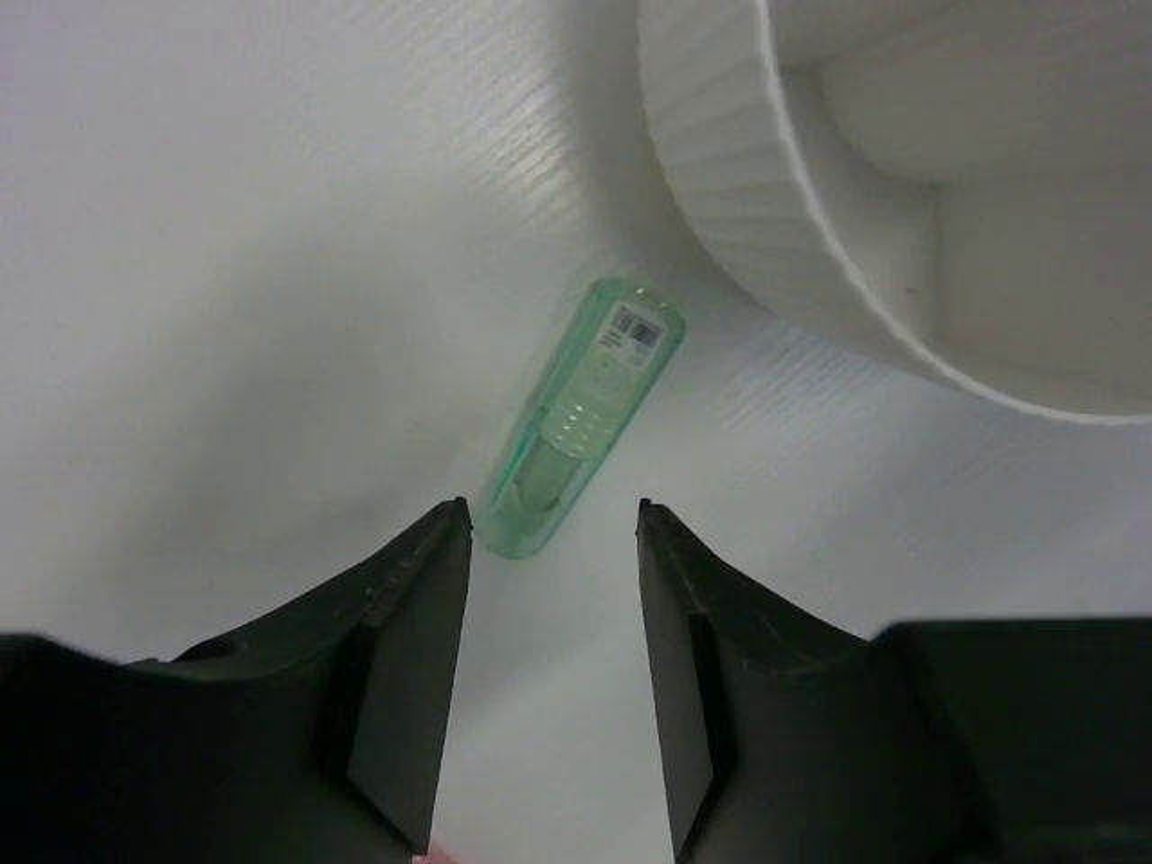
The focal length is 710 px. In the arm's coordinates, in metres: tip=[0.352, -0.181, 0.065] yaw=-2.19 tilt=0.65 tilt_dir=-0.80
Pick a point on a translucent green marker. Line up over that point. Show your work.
Translucent green marker: at (585, 414)
Spot straight below the gripper: (534, 461)
Gap right in the image ~ 0.014 m
Gap up in the image ~ 0.013 m
Image right, in the arm's axes = (cos(yaw), sin(yaw)) = (cos(-2.19), sin(-2.19)) = (-0.580, -0.814)
Image up, in the arm's axes = (-sin(yaw), cos(yaw)) = (0.814, -0.580)
Move = gap right * image right + gap up * image up = 0.014 * (-0.580, -0.814) + 0.013 * (0.814, -0.580) = (0.002, -0.019) m
Goal = tip + move = (0.352, -0.181) + (0.002, -0.019) = (0.354, -0.200) m
Length of the move = sqrt(0.002**2 + (-0.019)**2) = 0.019 m
Lined up to begin with (within 0.02 m)? 0.019 < 0.02, so yes
